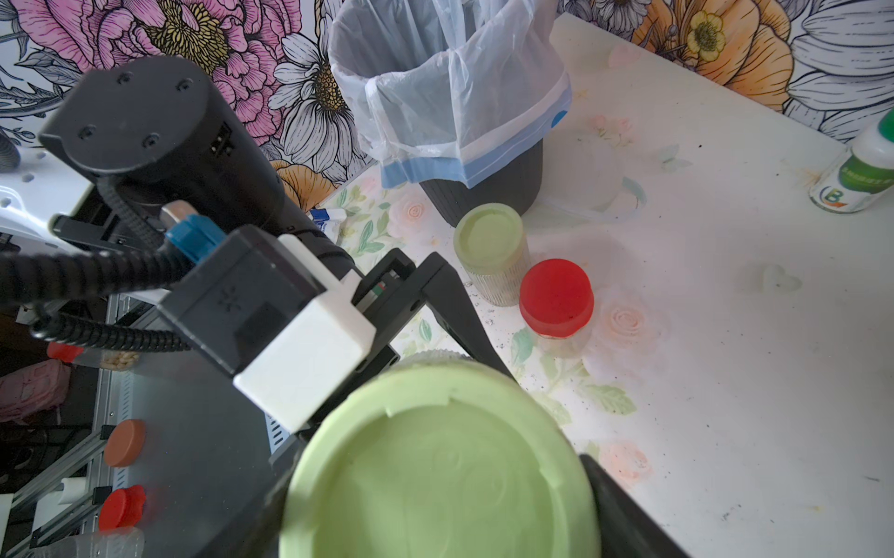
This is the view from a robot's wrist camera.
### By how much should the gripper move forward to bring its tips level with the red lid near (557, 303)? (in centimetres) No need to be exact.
approx. 20 cm

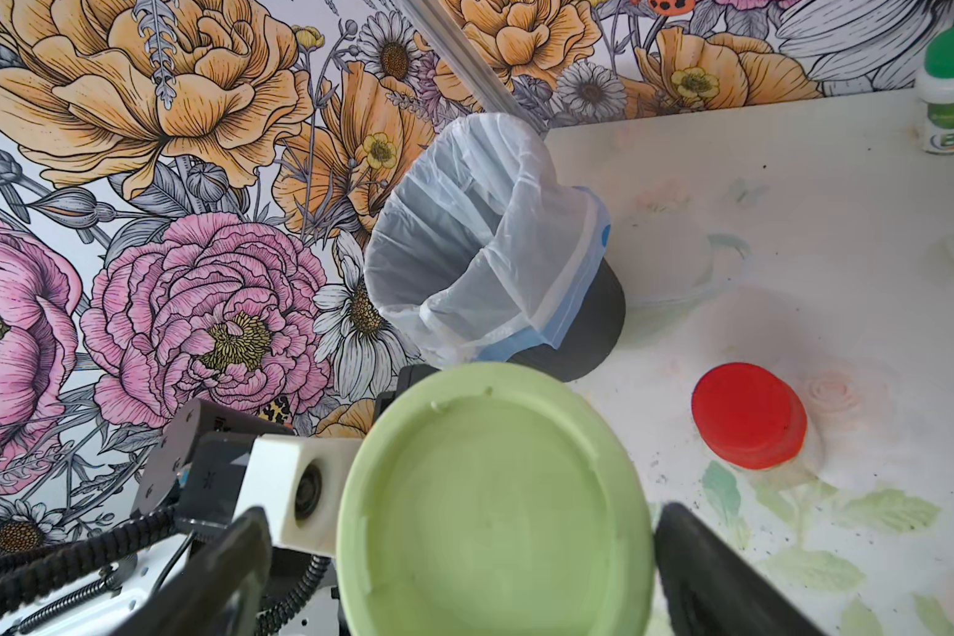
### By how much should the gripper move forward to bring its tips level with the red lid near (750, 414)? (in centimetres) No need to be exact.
approx. 17 cm

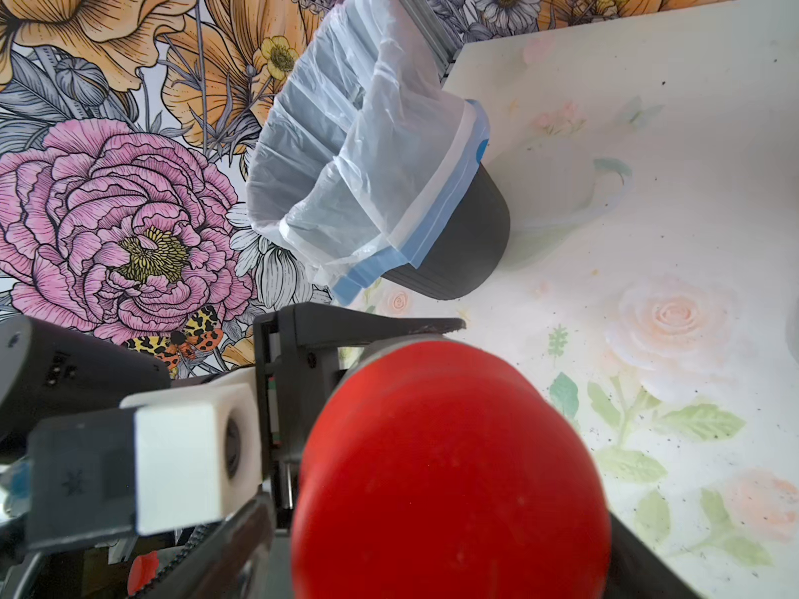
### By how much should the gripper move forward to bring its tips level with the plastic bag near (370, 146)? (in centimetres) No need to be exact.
approx. 22 cm

